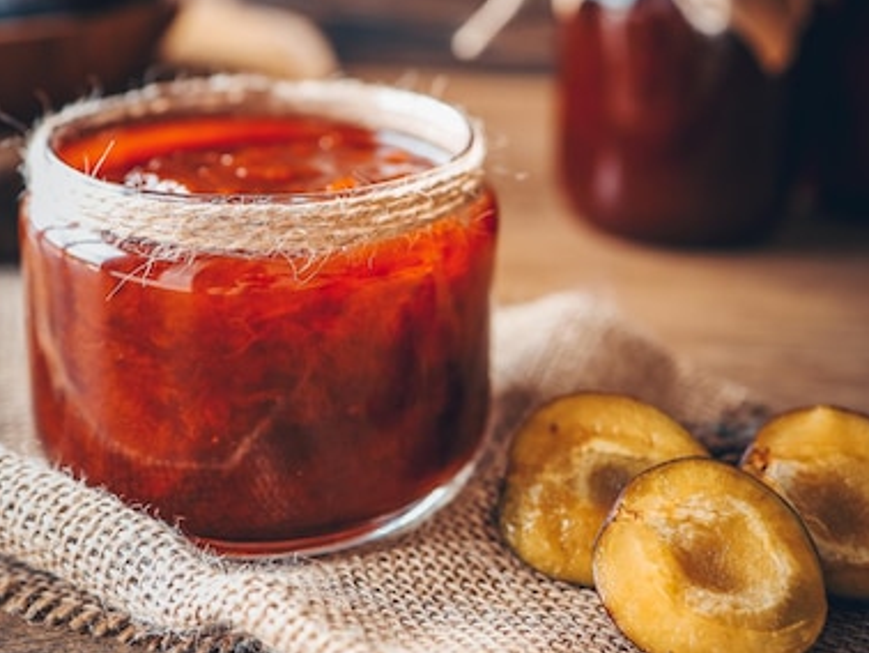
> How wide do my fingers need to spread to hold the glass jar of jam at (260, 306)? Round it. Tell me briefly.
Best guess: 0.09 meters.
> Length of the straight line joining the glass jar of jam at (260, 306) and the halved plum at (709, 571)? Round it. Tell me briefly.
Around 0.09 meters, point to point.
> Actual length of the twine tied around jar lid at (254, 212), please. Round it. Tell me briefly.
Looks like 0.08 meters.
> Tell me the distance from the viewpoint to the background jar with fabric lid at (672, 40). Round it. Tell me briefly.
0.62 meters, roughly.
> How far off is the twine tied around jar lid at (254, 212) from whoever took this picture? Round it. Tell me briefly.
That's 0.41 meters.
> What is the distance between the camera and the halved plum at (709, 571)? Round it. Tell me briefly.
Around 0.39 meters.
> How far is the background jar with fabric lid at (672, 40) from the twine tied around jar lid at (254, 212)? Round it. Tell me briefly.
About 0.23 meters, straight-line.
